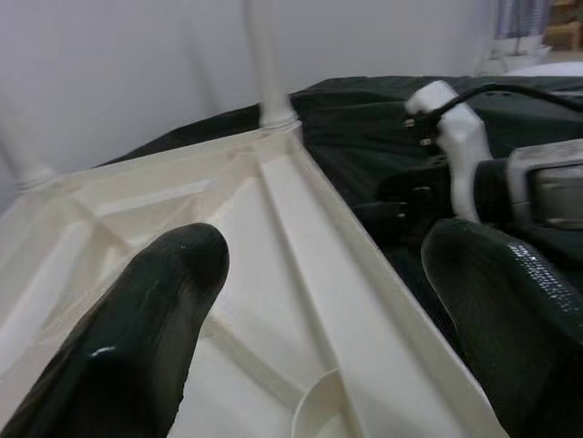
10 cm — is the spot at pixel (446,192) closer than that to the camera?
No.

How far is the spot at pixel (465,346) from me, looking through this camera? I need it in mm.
Around 86 mm.

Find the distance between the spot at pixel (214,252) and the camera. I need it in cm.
Around 9.1 cm.

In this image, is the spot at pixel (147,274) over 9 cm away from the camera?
No.

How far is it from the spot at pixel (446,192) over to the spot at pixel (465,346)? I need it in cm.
Around 20.5 cm.

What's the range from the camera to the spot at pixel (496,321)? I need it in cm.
Around 7.3 cm.

